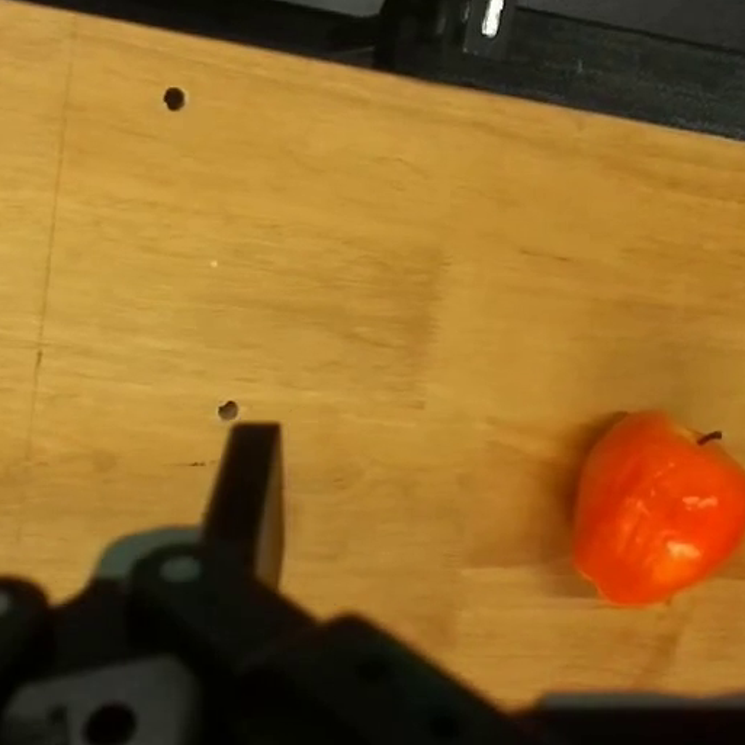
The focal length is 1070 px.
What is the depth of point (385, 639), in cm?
9.5
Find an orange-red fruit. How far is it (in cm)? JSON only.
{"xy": [664, 509], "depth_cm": 45.3}
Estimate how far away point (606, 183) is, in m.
0.48
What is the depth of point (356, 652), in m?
0.09
